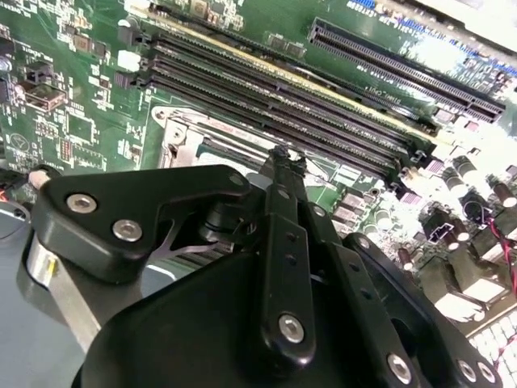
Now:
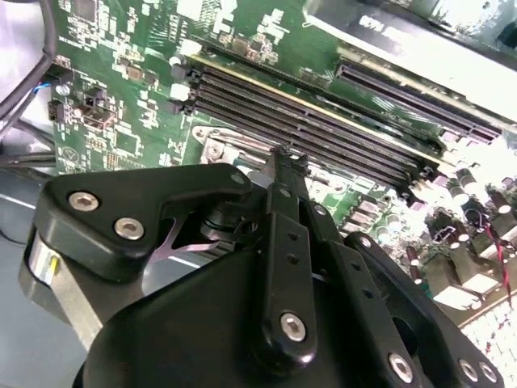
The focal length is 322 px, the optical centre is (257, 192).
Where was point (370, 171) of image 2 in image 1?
[354, 158]
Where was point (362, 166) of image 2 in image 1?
[345, 153]
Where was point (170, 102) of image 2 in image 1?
[118, 73]
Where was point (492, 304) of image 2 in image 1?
[498, 314]
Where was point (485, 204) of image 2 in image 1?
[486, 198]
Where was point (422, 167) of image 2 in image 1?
[414, 151]
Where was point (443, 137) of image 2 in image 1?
[437, 116]
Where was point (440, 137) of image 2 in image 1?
[434, 117]
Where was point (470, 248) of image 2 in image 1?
[471, 250]
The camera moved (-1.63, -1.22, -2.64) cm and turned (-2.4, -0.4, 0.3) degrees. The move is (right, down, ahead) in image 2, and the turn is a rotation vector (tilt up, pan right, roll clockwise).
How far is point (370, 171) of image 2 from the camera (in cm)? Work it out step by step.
Match in image 1: (354, 158)
Lens distortion: small
Corrected for the turn = (354, 158) rotated by (2.4, 0.4, -0.3) degrees = (357, 144)
Parallax in y = 144 - 171 = -27 px
Pixels from centre = 144 - 192 = -48 px
Depth = (focal length * move down - pixels from centre * move ahead) / parallax = (322 * (-1.22) - (-48) * (-2.64)) / (-27) = (-392.84 - 126.72) / (-27) = -519.56 / (-27) = 19.2 cm
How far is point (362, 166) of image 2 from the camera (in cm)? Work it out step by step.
Match in image 1: (345, 153)
Lens distortion: small
Corrected for the turn = (345, 153) rotated by (2.4, 0.4, -0.3) degrees = (348, 139)
Parallax in y = 139 - 166 = -27 px
Pixels from centre = 139 - 192 = -53 px
Depth = (focal length * move down - pixels from centre * move ahead) / parallax = (322 * (-1.22) - (-53) * (-2.64)) / (-27) = (-392.84 - 139.92) / (-27) = -532.76 / (-27) = 19.7 cm
